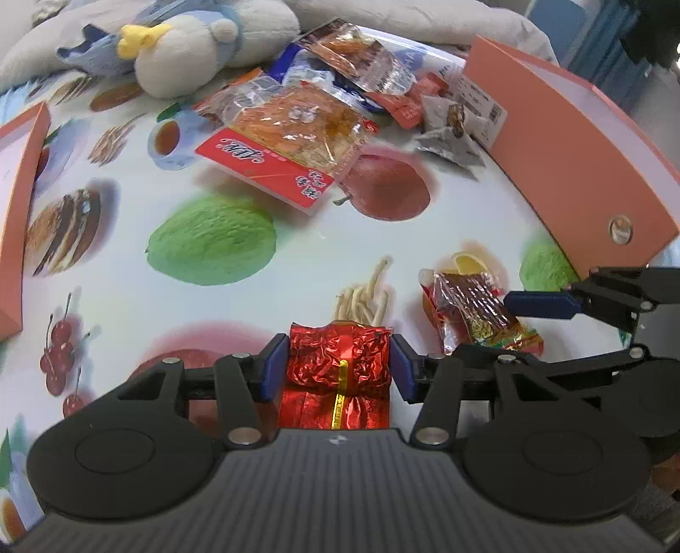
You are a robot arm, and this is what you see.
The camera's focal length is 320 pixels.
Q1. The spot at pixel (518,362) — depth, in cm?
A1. 9

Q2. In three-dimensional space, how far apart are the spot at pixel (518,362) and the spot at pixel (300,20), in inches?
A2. 22

